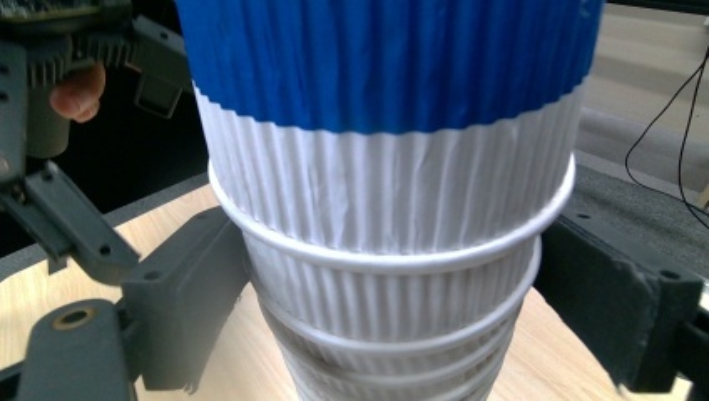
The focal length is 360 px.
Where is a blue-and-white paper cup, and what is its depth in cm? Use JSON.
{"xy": [390, 106], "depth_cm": 4.1}
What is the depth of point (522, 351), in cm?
33.2
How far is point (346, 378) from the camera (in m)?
0.073
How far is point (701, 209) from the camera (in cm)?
131.0
